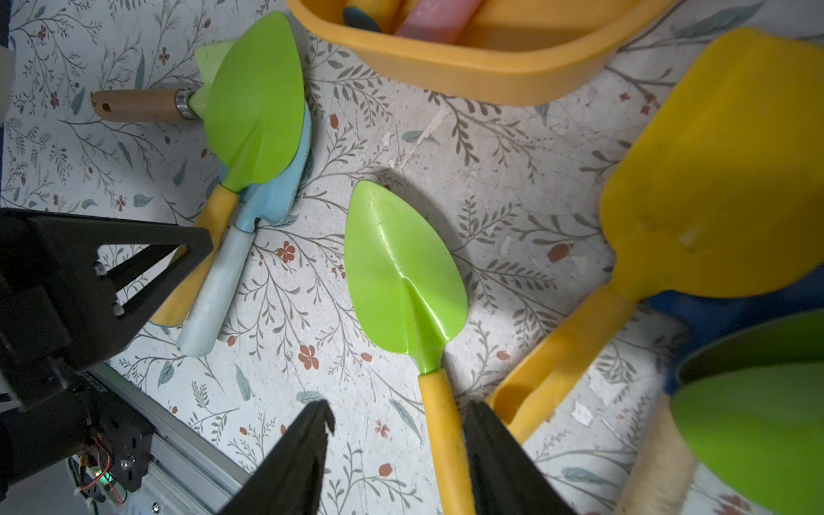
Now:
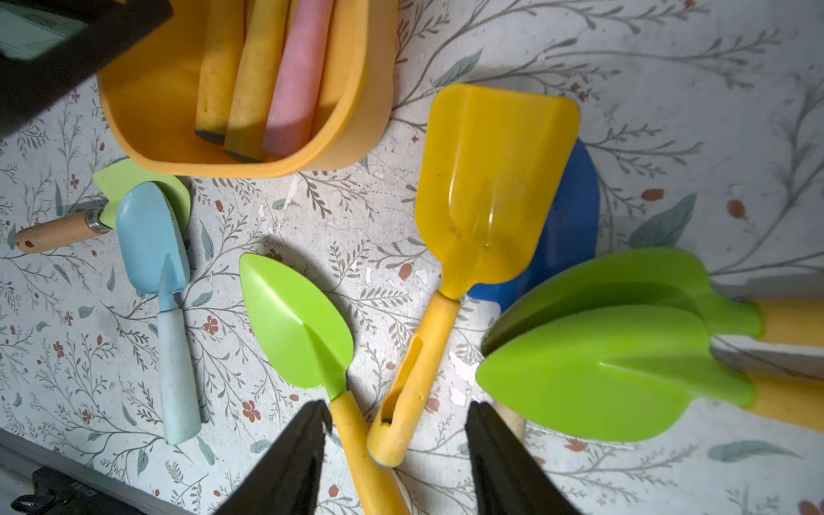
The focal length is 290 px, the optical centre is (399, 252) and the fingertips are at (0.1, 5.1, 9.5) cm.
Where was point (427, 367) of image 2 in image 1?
[573, 372]
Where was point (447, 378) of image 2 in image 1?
[575, 390]
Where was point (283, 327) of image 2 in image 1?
[380, 276]
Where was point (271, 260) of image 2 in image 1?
[394, 196]
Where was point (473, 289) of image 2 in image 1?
[658, 295]
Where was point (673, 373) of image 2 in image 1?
out of view
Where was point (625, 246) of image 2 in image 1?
out of view
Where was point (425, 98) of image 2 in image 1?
[657, 49]
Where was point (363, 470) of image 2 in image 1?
[453, 463]
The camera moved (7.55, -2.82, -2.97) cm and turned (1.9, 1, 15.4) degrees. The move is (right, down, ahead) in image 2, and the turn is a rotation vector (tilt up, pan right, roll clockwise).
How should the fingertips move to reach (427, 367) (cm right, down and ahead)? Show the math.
Match in image 1: (573, 372)
Lens distortion: small
With the camera's turn undone = (573, 372) rotated by (-1.9, -1, -15.4) degrees = (595, 332)
Parallax in x = 595 - 427 = 168 px
Pixels from centre = 595 - 399 = 196 px
Depth = (focal length * move right - pixels from centre * move ahead) / parallax = (290 * 7.55 - 196 * (-2.97)) / 168 = (2189.5 - (-582.12)) / 168 = 2771.62 / 168 = 16.5 cm
Right of the camera: about 1.6 cm
Down from the camera: about 6.1 cm
From the fingertips = (right, down, depth) - fingertips = (1.6, 6.1, 16.5) - (0.1, 5.1, 9.5) = (1.5, 1.0, 7.0) cm
Would the fingertips close on that exact spot? no
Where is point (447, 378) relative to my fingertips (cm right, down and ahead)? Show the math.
Match in image 1: (575, 390)
Lens distortion: small
With the camera's turn undone = (575, 390) rotated by (-1.9, -1, -15.4) degrees = (602, 349)
Parallax in x = 602 - 447 = 155 px
Pixels from centre = 602 - 399 = 203 px
Depth = (focal length * move right - pixels from centre * move ahead) / parallax = (290 * 7.55 - 203 * (-2.97)) / 155 = (2189.5 - (-602.91)) / 155 = 2792.41 / 155 = 18.0 cm
Right of the camera: about 3.0 cm
Down from the camera: about 7.3 cm
From the fingertips = (right, down, depth) - fingertips = (3.0, 7.3, 18.0) - (0.1, 5.1, 9.5) = (2.9, 2.2, 8.5) cm
Would the fingertips close on that exact spot? no
